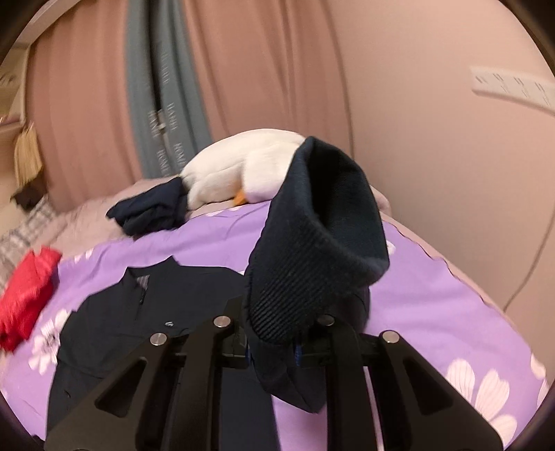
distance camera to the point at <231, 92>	1000 millimeters
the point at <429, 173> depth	729 millimeters
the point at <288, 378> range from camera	101 millimeters
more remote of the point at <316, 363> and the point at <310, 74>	the point at <310, 74>
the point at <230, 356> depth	67 millimeters
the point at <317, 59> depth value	965 millimeters
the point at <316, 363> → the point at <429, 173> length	968 millimeters
